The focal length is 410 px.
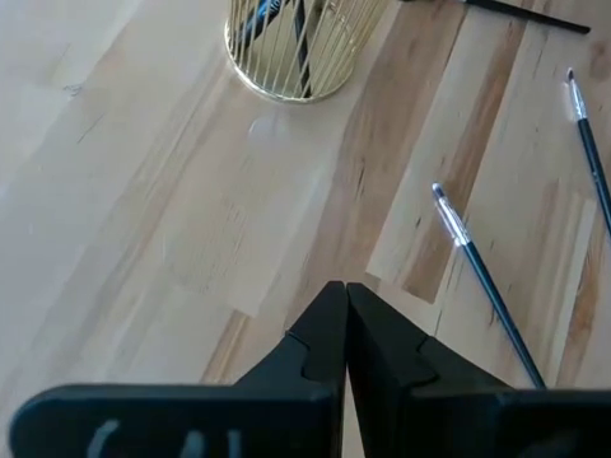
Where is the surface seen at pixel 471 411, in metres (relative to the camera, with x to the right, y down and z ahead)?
(0.017, 0.019, 0.042)

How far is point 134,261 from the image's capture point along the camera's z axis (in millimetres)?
201

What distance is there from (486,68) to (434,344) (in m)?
0.259

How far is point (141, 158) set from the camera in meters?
0.213

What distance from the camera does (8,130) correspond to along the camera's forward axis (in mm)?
203

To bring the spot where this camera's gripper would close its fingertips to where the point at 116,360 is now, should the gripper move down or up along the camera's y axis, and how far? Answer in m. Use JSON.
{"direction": "down", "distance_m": 0.040}

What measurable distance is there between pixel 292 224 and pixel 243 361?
2.91 inches

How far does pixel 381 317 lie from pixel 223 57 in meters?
0.201

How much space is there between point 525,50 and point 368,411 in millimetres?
297

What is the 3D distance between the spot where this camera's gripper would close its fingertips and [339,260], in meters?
0.113

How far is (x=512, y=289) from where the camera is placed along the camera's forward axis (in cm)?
24.0

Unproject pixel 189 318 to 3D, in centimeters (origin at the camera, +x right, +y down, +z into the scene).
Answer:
(-5.6, 4.3, 20.0)

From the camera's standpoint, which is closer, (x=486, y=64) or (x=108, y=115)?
(x=108, y=115)

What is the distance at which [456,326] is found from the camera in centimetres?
22.7

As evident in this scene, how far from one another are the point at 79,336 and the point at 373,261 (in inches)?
5.86

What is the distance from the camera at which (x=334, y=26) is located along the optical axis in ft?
0.801

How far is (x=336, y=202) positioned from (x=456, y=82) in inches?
4.72

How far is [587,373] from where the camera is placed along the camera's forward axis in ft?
0.780

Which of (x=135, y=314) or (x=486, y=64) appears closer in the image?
(x=135, y=314)

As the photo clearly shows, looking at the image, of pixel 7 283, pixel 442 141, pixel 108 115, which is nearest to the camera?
pixel 7 283

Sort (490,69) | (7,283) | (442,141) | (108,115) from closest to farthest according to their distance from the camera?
(7,283) < (108,115) < (442,141) < (490,69)

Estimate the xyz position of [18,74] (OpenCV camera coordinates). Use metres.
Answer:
(-0.145, -0.078, 0.210)

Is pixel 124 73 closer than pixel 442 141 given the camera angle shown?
Yes

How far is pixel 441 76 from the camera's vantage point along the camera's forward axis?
0.867 feet

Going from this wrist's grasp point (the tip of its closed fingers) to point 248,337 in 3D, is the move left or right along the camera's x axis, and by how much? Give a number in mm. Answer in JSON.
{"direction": "left", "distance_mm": 40}

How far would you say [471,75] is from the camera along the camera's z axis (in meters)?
0.270

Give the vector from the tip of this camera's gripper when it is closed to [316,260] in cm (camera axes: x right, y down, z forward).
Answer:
(-0.7, -0.4, 11.1)
